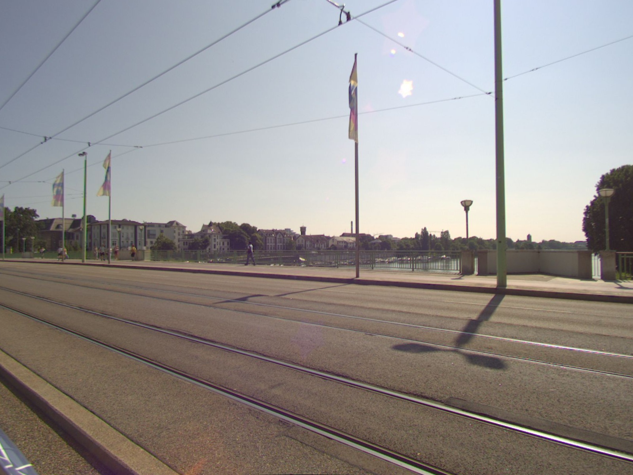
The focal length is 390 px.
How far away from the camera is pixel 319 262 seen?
82.0ft

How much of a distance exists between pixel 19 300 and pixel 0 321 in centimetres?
377

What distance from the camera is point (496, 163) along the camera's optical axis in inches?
550

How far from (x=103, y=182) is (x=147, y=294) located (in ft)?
89.2

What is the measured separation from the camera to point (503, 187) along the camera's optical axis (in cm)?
1387

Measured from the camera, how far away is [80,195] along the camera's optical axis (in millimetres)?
38488

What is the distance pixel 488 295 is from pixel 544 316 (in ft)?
14.1

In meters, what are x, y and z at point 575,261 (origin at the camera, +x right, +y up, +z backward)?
(10.66, -0.94, -16.62)

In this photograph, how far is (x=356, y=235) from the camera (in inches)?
695

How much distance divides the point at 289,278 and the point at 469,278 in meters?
8.23

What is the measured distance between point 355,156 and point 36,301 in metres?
13.0

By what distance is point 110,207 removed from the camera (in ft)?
114

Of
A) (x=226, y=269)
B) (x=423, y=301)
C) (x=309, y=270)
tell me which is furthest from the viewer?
(x=226, y=269)

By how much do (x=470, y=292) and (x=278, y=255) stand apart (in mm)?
15811

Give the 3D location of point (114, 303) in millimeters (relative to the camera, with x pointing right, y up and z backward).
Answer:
(-4852, -1552, -9363)

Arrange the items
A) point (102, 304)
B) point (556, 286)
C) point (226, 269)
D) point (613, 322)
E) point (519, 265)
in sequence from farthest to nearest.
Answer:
point (226, 269)
point (519, 265)
point (556, 286)
point (102, 304)
point (613, 322)

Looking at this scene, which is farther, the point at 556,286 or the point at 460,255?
the point at 460,255

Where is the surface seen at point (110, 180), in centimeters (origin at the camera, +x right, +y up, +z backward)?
(-1851, 495, -3482)

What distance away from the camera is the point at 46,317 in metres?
7.69

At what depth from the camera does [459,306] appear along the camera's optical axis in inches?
393

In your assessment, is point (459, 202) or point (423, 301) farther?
point (459, 202)

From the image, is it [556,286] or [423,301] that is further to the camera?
[556,286]

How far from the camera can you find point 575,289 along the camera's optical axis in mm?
12658
